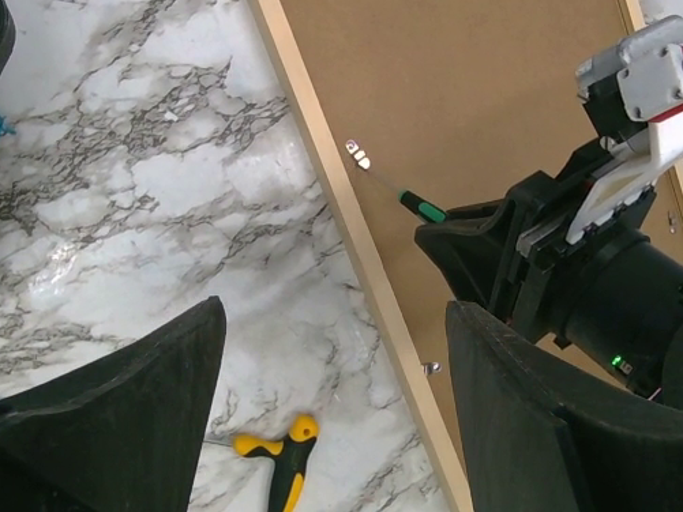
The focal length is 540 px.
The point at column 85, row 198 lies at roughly 33.3 centimeters from the camera.
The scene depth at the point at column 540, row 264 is 21.0 centimeters.
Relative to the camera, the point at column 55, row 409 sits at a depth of 7.7 centimeters.
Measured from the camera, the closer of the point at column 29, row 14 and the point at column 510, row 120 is the point at column 29, row 14.
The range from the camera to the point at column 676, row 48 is 15.5 centimeters.
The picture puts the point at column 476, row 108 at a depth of 41.3 centimeters.
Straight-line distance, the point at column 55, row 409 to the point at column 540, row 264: 18.0 centimeters.
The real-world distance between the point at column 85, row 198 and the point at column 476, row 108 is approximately 28.7 centimeters.
